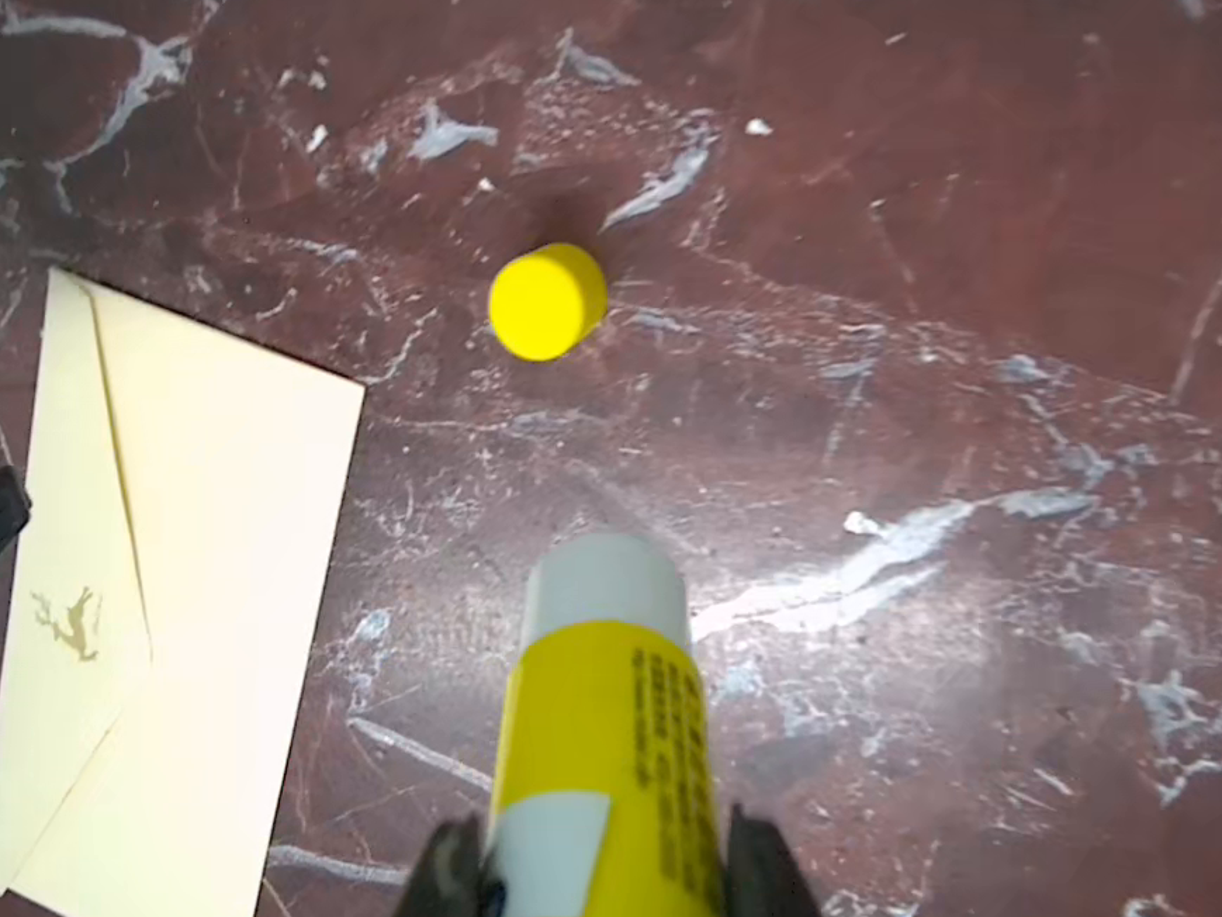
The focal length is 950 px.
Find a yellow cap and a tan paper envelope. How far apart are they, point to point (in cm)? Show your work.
Yellow cap: pixel (549, 297), depth ~ 23.3 cm
Tan paper envelope: pixel (191, 438), depth ~ 30.5 cm
Gap across the image ~ 12.5 cm
Depth gap = 30.5 - 23.3 = 7.2 cm
Distance = sqrt(gap across the image**2 + depth gap**2) = sqrt(12.5**2 + 7.2**2) = 14.4 cm
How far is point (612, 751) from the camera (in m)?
0.093
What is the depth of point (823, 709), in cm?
25.0
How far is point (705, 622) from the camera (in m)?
0.256
